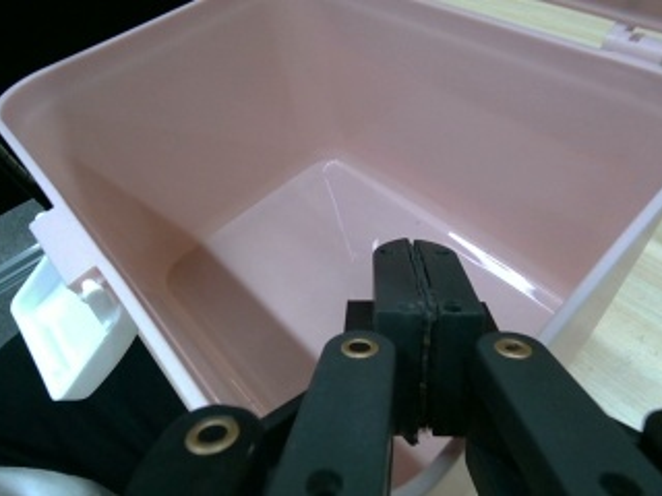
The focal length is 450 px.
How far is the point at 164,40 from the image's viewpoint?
8.54 inches

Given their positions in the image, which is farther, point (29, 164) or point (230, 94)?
point (230, 94)

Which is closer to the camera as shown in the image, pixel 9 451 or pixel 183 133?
pixel 183 133

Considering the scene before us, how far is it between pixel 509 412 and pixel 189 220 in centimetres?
25.2

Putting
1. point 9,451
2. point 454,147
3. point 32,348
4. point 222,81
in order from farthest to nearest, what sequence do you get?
point 9,451 → point 222,81 → point 454,147 → point 32,348

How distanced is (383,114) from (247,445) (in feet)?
0.731

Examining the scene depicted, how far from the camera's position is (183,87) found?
233mm

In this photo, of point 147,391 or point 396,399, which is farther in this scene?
point 147,391

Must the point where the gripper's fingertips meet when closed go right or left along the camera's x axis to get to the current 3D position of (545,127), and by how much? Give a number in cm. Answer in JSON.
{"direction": "right", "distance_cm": 6.5}

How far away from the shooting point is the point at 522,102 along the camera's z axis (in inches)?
6.71

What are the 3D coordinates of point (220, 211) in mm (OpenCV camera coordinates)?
(-69, -23, 292)

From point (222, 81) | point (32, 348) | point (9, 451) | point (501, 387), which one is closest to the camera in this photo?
point (501, 387)

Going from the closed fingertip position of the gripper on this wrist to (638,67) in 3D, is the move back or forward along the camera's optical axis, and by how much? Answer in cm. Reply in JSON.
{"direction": "forward", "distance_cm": 2.0}

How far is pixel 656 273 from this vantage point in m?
0.222

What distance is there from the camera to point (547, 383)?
0.059m

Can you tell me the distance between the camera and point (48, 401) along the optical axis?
0.324 m

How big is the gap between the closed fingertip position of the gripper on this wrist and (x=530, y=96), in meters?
0.103

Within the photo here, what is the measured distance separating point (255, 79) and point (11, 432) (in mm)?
277

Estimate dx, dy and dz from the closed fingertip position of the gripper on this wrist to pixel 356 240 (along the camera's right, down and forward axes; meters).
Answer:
(-0.003, -0.011, 0.163)

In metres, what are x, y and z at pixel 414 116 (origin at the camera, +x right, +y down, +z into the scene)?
(0.044, -0.068, 0.230)

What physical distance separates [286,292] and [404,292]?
0.178m

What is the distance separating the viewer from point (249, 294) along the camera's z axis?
0.263 metres

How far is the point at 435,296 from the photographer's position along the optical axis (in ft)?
0.273

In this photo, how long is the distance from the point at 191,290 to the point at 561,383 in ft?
0.794

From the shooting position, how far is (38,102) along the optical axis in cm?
19.7

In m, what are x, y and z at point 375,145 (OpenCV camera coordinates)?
(0.028, -0.064, 0.278)

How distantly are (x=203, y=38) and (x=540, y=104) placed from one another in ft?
0.534
